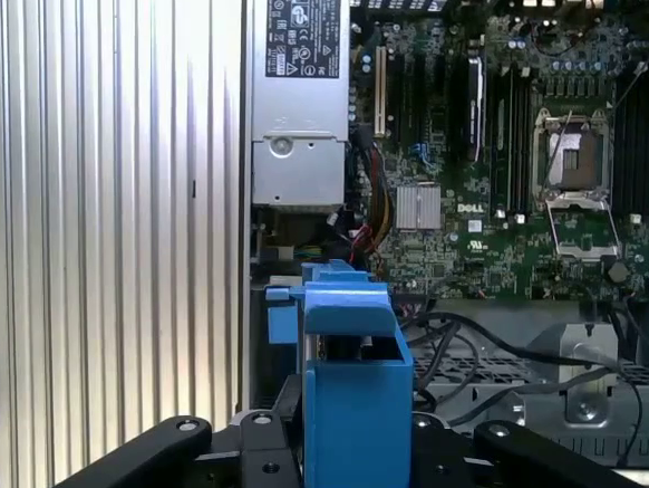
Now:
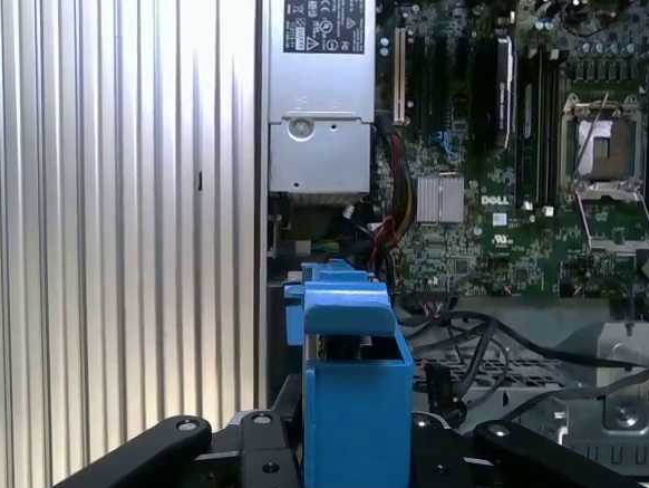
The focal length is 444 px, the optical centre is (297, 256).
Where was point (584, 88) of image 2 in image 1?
[555, 103]
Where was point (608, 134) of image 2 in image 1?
[577, 146]
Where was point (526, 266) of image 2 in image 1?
[500, 270]
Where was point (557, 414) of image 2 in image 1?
[515, 408]
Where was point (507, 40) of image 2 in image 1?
[478, 61]
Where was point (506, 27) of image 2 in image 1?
[477, 48]
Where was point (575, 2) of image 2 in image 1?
[546, 23]
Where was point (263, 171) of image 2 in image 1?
[247, 184]
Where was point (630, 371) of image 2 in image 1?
[589, 368]
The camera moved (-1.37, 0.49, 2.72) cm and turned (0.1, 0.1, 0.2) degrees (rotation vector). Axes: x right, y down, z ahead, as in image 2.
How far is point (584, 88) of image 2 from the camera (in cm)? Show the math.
Same point in image 1: (555, 103)
Lens distortion: small
Without the rotation = (555, 103) rotated by (-0.1, -0.1, -0.2) degrees = (553, 103)
Shift in x = 553 − 584 = -31 px
Pixels from centre = 553 − 297 = 256 px
Depth = (focal length × move right − pixels from centre × move ahead) ÷ shift = (444 × (-1.37) − 256 × 2.72) ÷ (-31) = (-608.28 − 696.32) ÷ (-31) = -1304.6 ÷ (-31) = 42.1 cm
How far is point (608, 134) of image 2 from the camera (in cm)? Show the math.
Same point in image 1: (577, 146)
Lens distortion: small
Without the rotation = (577, 146) rotated by (-0.1, -0.1, -0.2) degrees = (575, 146)
Shift in x = 575 − 608 = -33 px
Pixels from centre = 575 − 297 = 278 px
Depth = (focal length × move right − pixels from centre × move ahead) ÷ shift = (444 × (-1.37) − 278 × 2.72) ÷ (-33) = (-608.28 − 756.16) ÷ (-33) = -1364.44 ÷ (-33) = 41.3 cm
